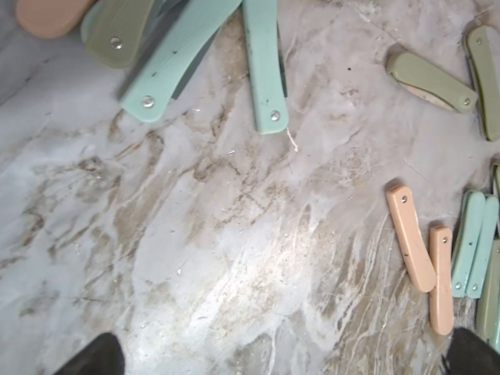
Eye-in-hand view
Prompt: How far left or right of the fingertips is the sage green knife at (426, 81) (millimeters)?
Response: 114 to the right

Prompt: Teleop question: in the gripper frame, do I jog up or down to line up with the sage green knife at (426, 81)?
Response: up

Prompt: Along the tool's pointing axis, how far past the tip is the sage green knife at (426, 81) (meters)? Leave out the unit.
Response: 0.20

